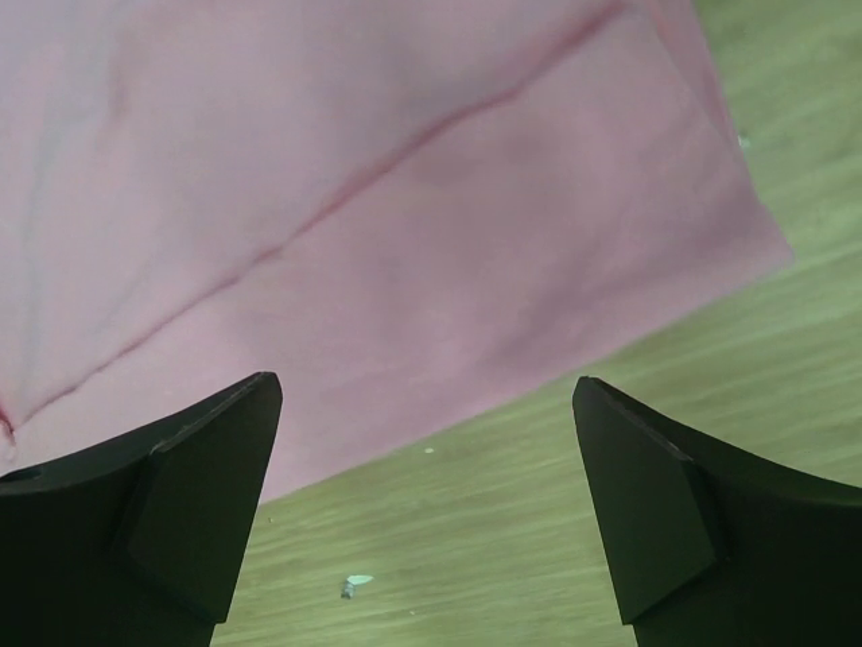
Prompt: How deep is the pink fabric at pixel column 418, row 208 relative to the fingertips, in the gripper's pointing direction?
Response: Close to 0.097 metres.

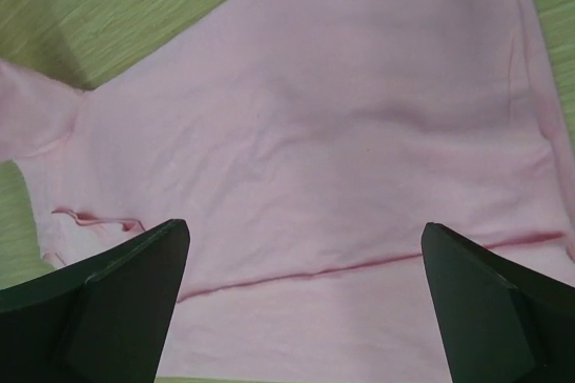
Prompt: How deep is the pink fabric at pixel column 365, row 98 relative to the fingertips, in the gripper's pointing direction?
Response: Close to 0.151 metres.

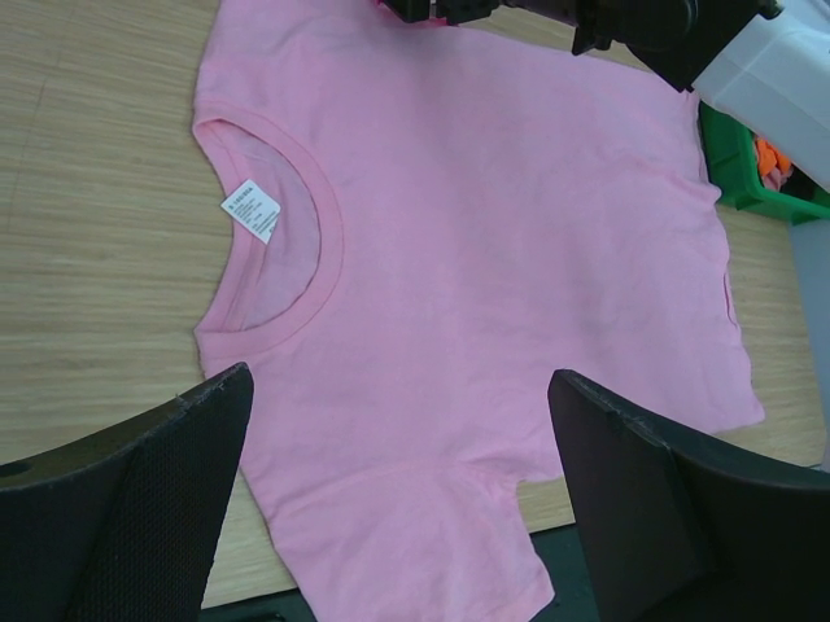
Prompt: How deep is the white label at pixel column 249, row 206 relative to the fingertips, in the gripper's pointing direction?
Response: Close to 0.215 metres.

